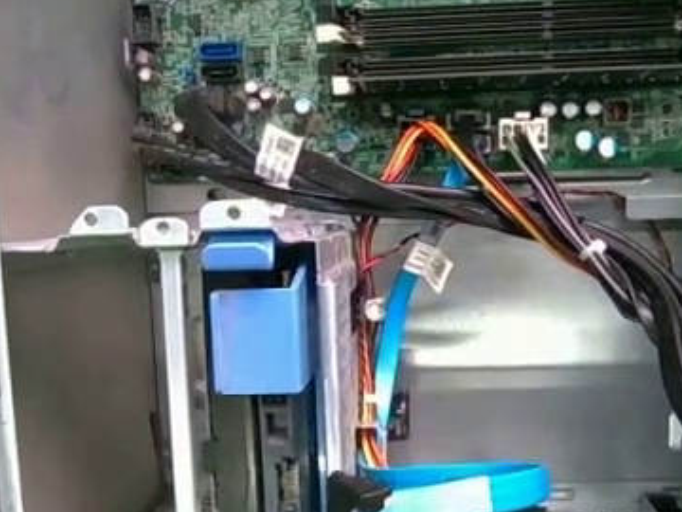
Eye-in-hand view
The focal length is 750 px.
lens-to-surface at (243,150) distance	26 cm.
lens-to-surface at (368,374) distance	27 cm.
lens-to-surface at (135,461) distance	31 cm.
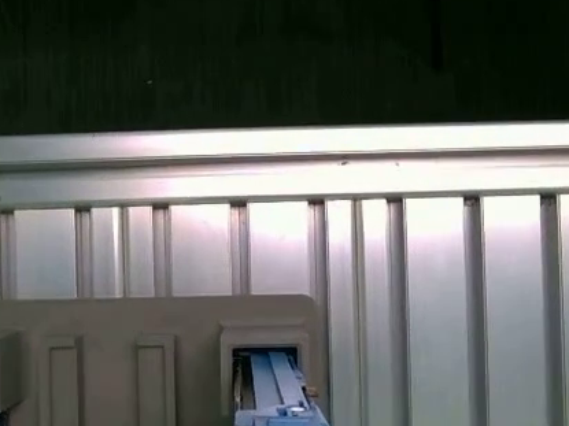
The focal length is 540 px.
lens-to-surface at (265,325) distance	26 cm.
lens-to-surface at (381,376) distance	27 cm.
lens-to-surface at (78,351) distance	25 cm.
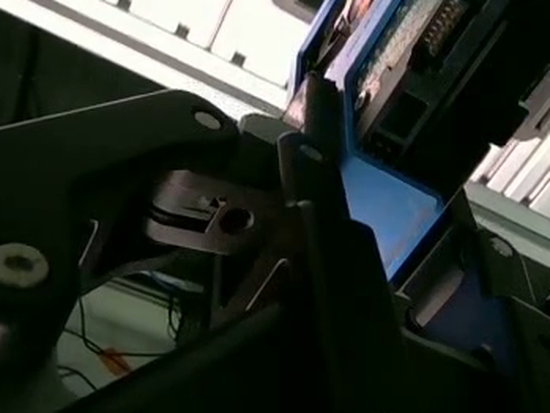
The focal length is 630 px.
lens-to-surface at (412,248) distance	14 cm.
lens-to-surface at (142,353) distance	151 cm.
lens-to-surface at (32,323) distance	7 cm.
